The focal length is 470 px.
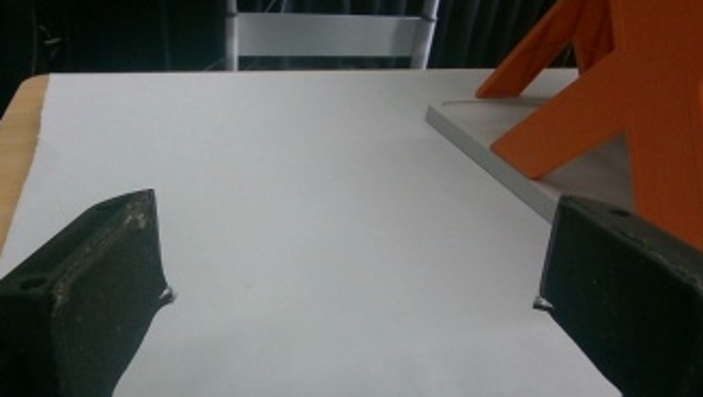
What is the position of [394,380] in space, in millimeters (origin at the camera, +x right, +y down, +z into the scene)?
(14, 60, 153)

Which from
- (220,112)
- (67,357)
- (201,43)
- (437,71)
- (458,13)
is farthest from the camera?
(458,13)

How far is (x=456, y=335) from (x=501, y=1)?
2634 mm

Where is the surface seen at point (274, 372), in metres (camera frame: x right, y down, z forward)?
(-0.025, 0.056, 0.149)

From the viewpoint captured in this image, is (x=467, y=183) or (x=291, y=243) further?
(x=467, y=183)

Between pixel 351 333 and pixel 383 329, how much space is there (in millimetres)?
12

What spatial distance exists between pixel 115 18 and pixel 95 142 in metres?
1.628

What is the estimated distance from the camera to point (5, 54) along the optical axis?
1131 mm

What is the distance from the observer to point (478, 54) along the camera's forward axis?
8.486 ft

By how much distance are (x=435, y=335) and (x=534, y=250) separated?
0.263 ft

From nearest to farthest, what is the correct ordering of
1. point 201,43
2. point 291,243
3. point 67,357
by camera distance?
point 67,357 < point 291,243 < point 201,43

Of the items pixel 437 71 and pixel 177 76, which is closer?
pixel 177 76

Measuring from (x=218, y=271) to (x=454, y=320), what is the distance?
9.4 centimetres

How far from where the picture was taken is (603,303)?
88mm

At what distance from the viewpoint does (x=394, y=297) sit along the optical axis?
0.186m

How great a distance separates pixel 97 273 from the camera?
7.1 cm

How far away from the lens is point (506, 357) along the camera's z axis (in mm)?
168

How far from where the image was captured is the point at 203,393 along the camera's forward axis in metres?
0.139

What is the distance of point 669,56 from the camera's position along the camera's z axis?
18.5 cm

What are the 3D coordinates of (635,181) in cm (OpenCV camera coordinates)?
(11.6, -0.7, 20.1)

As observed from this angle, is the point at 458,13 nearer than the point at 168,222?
No

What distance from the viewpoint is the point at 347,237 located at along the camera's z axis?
214 mm

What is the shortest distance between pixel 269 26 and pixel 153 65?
18.56 inches
